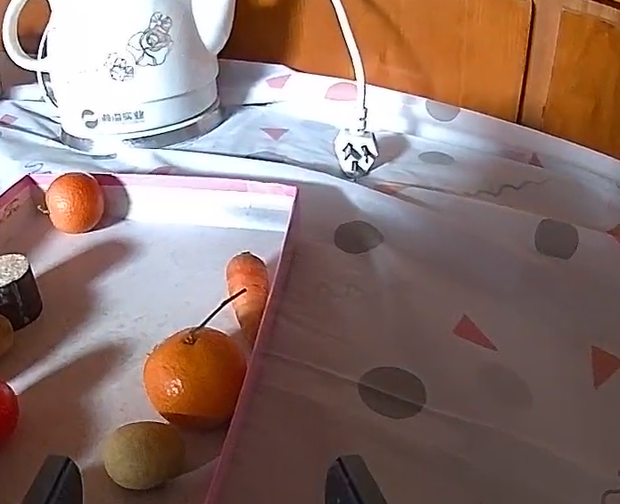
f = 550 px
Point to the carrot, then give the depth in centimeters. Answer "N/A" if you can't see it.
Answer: (247, 284), 26.0 centimetres
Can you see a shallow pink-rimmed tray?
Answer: Yes
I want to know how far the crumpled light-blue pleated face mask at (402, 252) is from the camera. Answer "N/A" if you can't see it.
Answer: N/A
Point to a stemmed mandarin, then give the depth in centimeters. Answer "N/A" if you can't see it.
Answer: (194, 375), 19.2 centimetres
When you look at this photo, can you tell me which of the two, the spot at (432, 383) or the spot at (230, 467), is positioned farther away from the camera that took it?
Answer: The spot at (432, 383)
